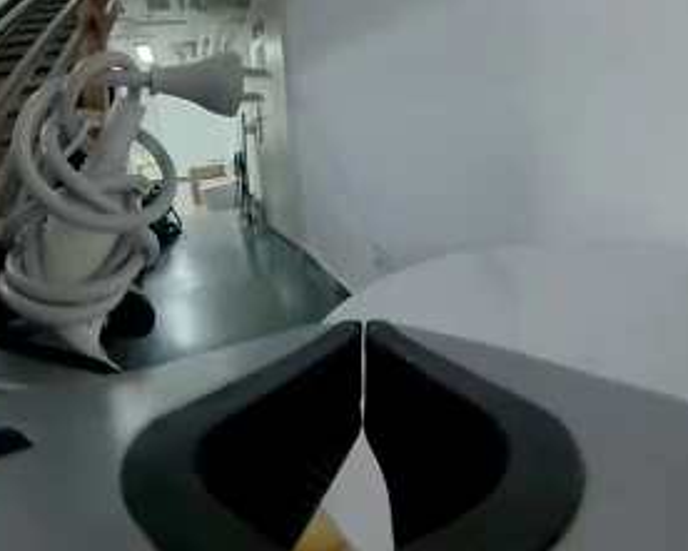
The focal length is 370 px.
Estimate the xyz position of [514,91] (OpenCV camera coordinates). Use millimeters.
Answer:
(317, -324, 586)

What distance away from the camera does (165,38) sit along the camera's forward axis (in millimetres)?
3044

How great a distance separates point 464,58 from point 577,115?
0.298 meters

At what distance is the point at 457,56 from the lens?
2.240 feet

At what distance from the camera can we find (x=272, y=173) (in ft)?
8.491

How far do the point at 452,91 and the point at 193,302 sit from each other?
5.199ft

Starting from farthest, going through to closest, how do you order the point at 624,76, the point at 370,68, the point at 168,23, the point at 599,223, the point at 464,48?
the point at 168,23, the point at 370,68, the point at 464,48, the point at 599,223, the point at 624,76

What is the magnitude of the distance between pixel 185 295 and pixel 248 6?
94.12 inches

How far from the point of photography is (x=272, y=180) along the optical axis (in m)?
2.631

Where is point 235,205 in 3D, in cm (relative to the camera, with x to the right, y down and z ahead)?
(-112.6, -68.3, 378.7)

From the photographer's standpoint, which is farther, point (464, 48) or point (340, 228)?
point (340, 228)

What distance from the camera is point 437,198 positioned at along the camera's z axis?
92.8cm

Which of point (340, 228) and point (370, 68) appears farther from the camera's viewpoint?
point (340, 228)

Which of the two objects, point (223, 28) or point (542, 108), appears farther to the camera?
point (223, 28)

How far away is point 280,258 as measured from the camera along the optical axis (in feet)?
8.029

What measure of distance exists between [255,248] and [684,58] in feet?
8.442

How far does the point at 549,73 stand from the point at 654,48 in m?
0.186

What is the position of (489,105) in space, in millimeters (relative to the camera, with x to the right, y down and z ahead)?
(294, -326, 658)

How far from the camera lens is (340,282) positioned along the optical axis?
1829 millimetres

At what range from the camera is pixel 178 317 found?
5.573 feet

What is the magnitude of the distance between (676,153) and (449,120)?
502 millimetres

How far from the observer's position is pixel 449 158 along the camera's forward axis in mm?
830

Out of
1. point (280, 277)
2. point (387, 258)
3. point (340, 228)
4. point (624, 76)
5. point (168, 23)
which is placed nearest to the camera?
point (624, 76)
